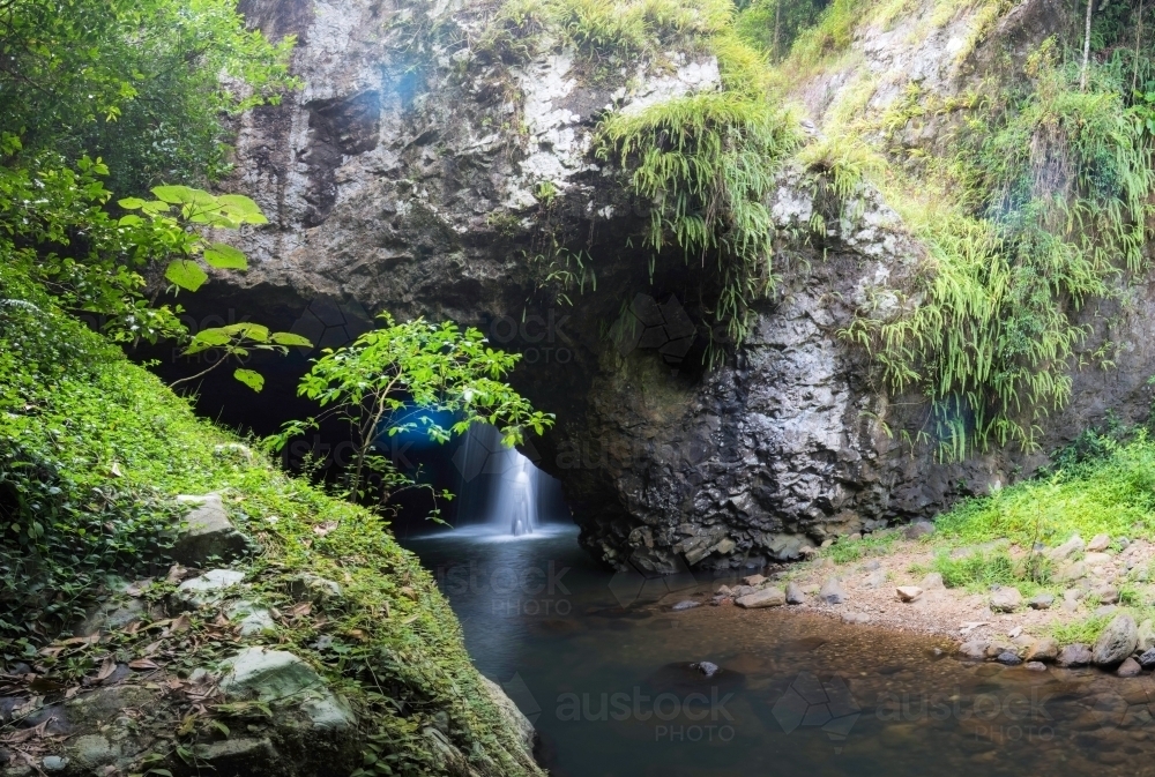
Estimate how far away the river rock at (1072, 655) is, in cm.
566.0
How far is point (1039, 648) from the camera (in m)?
5.785
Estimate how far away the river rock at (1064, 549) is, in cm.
714.8
